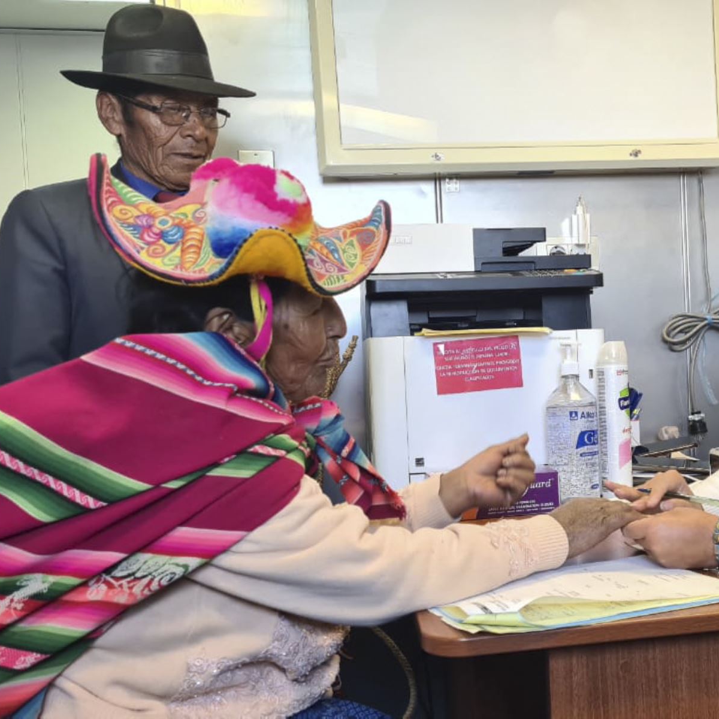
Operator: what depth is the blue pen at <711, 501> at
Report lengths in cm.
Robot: 159.1 centimeters.
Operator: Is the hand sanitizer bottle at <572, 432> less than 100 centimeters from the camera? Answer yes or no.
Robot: No.
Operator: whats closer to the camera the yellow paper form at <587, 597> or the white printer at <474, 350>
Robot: The yellow paper form.
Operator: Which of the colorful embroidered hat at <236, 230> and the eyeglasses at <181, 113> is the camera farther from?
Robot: The eyeglasses.
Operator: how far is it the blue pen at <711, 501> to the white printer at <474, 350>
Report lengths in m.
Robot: 0.474 meters.
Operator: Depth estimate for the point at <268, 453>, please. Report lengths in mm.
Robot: 1312 millimeters.
